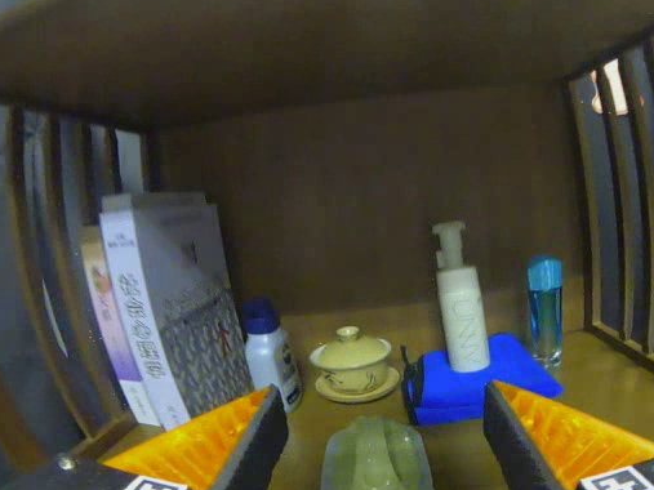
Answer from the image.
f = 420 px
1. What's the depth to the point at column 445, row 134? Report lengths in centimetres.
Maybe 45.9cm.
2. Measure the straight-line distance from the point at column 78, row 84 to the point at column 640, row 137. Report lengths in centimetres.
It comes to 48.5cm.
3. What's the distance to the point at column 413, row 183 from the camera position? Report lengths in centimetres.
It's 47.2cm away.
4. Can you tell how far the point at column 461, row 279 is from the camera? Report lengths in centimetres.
I'd estimate 40.0cm.
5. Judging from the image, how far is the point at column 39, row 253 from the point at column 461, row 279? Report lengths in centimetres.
About 39.1cm apart.
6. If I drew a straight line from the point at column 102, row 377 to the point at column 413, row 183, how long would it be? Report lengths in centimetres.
They're about 41.2cm apart.
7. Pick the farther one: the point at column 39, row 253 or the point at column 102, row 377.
I'd go with the point at column 102, row 377.
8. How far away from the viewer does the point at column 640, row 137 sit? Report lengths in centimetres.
Roughly 28.8cm from the viewpoint.
